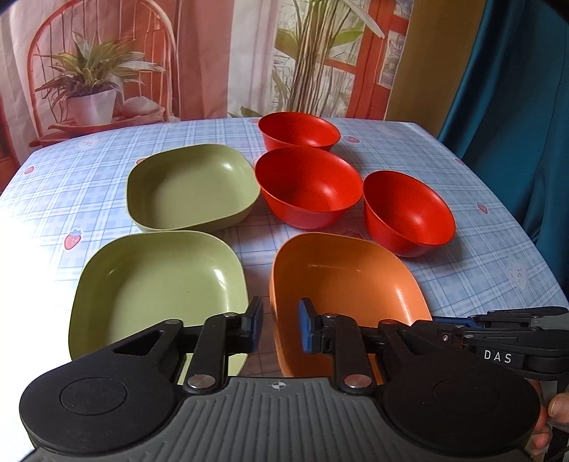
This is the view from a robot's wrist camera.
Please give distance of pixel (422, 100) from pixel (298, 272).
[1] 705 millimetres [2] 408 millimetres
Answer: [1]
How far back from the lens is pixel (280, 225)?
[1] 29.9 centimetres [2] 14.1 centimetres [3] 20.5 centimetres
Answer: [1]
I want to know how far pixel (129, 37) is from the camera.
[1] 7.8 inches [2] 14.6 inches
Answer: [2]
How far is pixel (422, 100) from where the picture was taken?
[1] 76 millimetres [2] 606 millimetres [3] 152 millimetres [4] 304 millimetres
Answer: [2]
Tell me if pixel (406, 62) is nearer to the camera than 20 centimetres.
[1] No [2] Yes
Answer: [1]
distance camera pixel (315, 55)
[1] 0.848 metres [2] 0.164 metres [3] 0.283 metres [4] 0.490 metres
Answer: [4]
